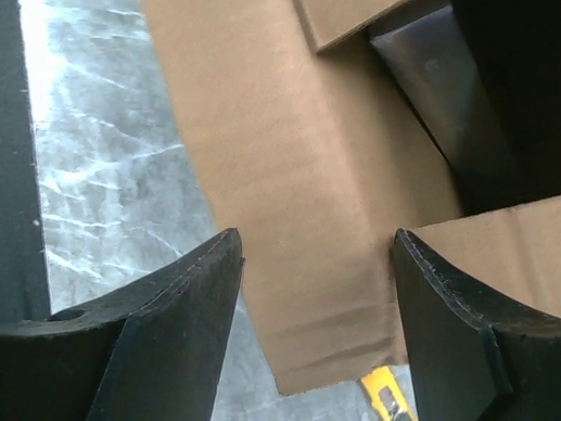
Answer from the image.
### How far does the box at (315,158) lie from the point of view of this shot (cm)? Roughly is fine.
About 14 centimeters

